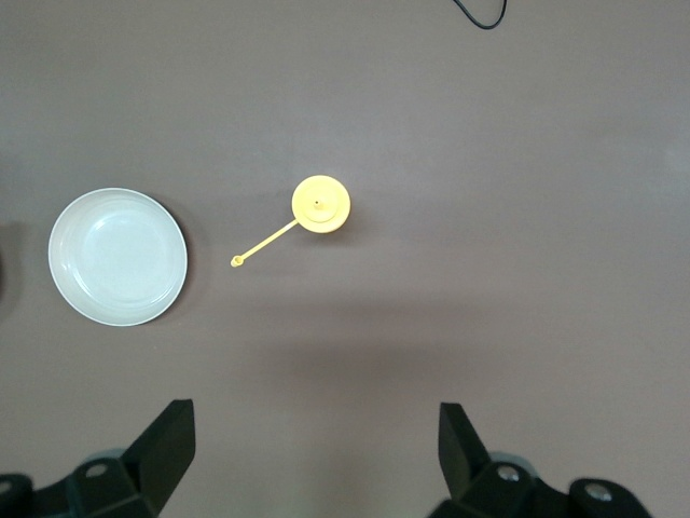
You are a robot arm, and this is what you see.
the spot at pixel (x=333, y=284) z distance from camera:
62.2 cm
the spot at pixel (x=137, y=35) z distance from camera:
58.4 cm
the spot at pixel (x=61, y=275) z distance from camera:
59.9 cm
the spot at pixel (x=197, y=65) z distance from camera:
58.9 cm
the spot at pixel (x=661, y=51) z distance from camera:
58.9 cm
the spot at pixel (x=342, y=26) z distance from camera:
58.4 cm
